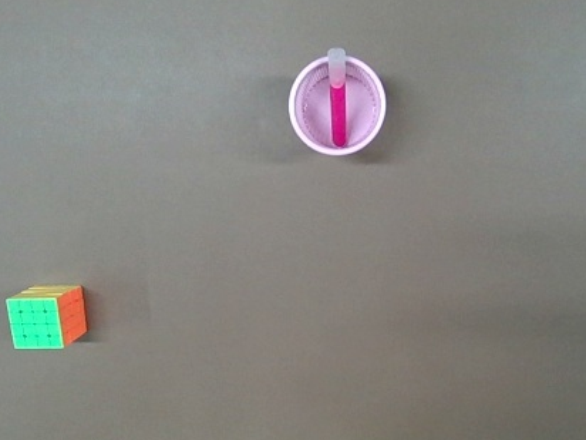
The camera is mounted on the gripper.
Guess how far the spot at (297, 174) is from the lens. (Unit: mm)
About 629 mm

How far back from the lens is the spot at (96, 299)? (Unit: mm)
About 676 mm

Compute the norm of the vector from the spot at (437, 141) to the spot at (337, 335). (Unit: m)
About 0.250 m

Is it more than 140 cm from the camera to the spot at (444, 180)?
No

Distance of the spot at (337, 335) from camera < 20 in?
No

